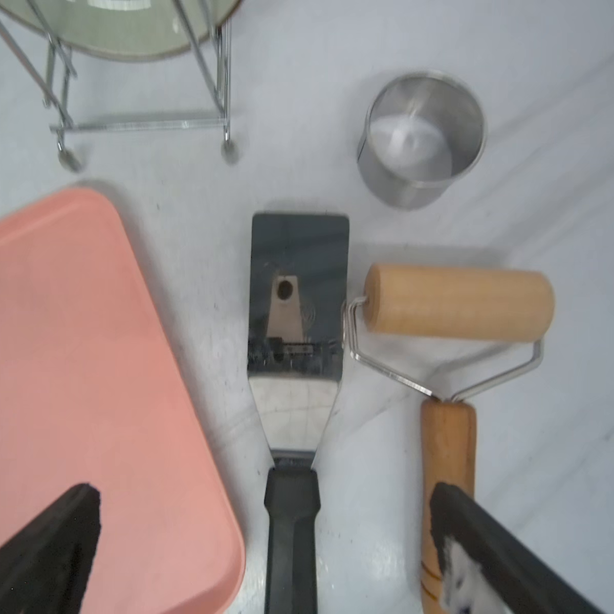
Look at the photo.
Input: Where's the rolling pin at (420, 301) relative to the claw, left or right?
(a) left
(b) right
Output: (b)
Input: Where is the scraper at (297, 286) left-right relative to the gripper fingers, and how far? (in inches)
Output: 0.7 in right
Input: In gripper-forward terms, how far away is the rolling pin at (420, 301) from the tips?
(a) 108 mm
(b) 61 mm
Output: (a)
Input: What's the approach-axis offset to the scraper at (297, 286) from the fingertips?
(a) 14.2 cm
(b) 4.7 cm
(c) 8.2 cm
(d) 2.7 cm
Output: (a)
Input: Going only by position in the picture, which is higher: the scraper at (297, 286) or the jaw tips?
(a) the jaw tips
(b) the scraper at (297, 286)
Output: (b)
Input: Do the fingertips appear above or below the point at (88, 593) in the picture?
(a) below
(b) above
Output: (b)
